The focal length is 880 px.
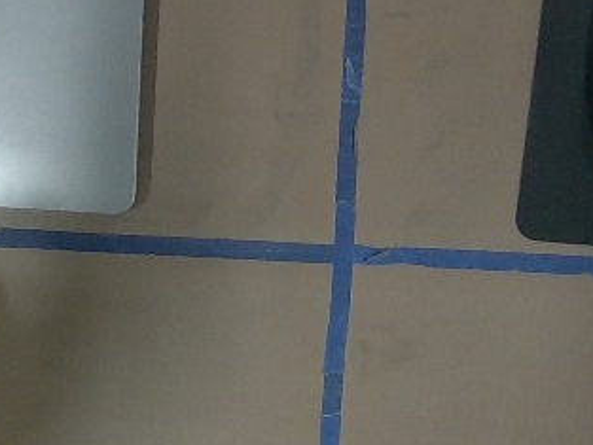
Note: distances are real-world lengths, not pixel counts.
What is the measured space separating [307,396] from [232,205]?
0.351 feet

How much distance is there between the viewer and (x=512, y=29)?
17.43 inches

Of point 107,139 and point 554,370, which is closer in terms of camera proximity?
point 107,139

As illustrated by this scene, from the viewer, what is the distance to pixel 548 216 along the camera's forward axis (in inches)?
17.86

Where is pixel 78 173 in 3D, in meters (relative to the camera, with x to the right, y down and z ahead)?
(-0.108, -0.024, 0.430)

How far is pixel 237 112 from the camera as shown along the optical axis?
438mm

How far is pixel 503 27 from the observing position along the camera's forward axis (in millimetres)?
442

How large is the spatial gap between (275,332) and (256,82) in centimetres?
12.7

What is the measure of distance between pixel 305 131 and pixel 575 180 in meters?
0.136

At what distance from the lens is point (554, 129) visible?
0.449m

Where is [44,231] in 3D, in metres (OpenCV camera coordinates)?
(-0.128, 0.005, 0.439)

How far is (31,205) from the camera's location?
0.430 meters

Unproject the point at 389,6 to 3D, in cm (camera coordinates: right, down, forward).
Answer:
(4.5, -10.5, 43.7)

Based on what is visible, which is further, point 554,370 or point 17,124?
point 554,370

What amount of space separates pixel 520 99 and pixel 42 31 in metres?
0.237

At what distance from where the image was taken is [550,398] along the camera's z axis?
1.526 ft

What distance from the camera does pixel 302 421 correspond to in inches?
18.05

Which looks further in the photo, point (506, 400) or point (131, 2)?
point (506, 400)

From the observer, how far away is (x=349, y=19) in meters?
0.437

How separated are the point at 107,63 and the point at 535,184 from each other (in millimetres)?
220

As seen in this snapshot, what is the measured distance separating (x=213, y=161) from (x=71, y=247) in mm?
84
